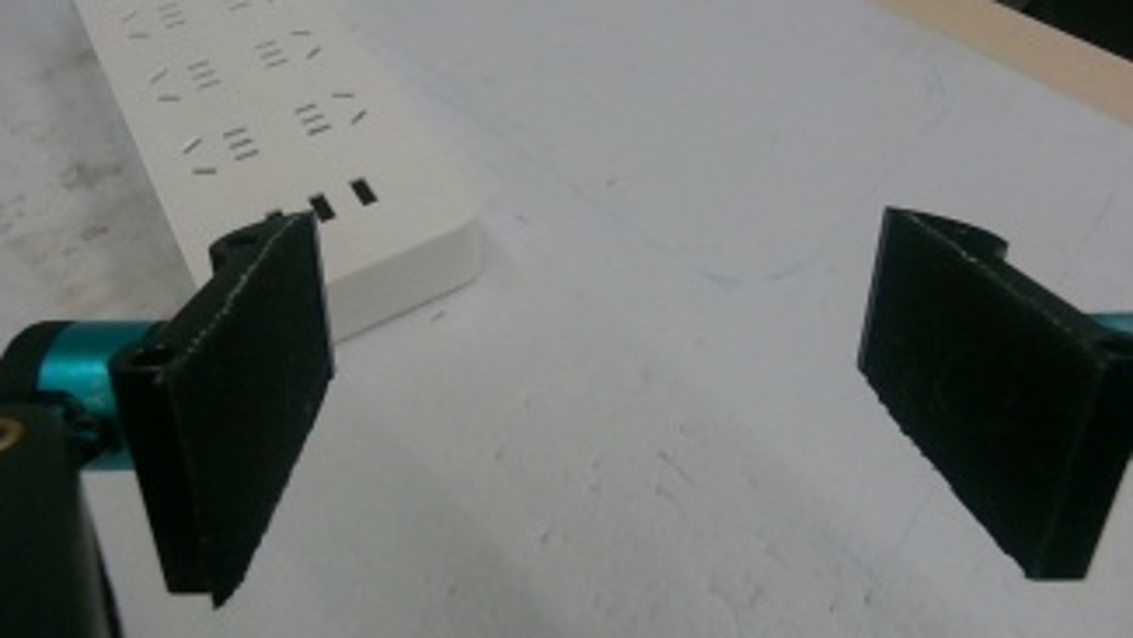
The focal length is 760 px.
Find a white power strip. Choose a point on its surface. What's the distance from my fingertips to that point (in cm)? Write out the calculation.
Where the fingertips would meet: at (595, 343), depth ≈ 11.2 cm
White power strip: at (273, 123), depth ≈ 25.8 cm
Ahead = object depth − fingertip depth = 25.8 − 11.2 = 14.6 cm
Right of the fingertips ≈ -9.8 cm
Down from the fingertips ≈ -6.6 cm
Distance = √(ahead² + right² + down²) = √(14.6² + (-9.8)² + (-6.6)²) = 18.8 cm
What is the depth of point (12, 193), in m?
0.274
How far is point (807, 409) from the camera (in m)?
0.233
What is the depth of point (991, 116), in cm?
31.9
